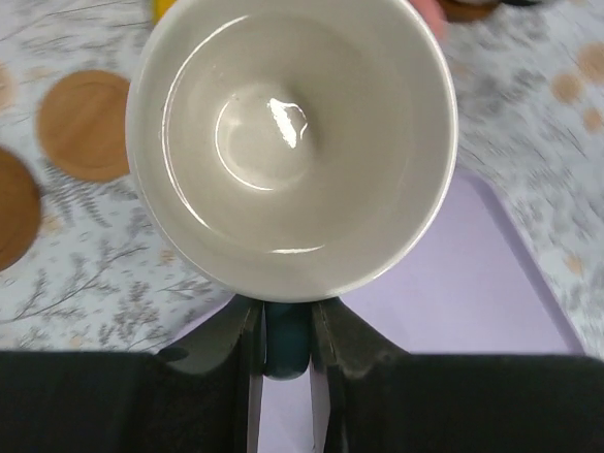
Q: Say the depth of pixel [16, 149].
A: 31.3 centimetres
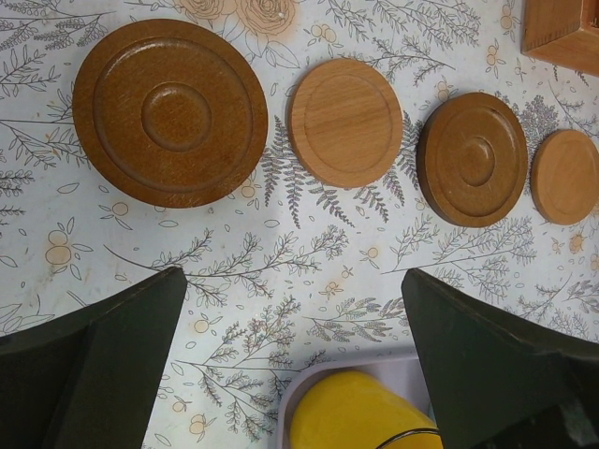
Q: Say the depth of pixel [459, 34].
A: 29.2 centimetres
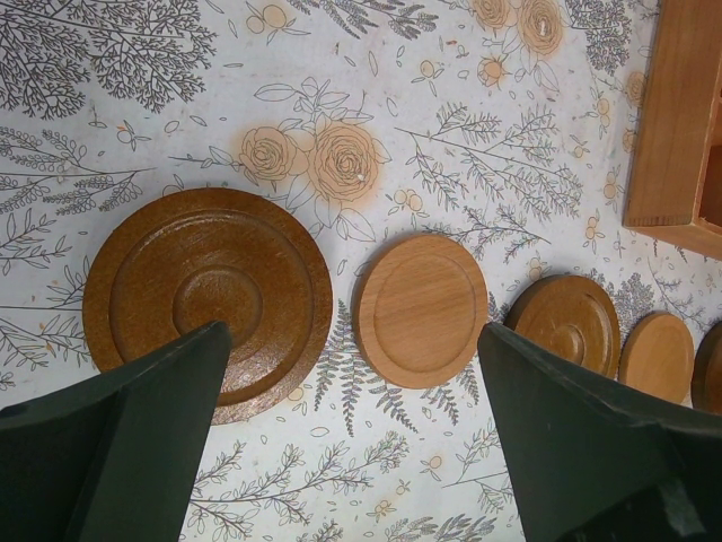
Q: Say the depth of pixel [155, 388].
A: 9.6 centimetres
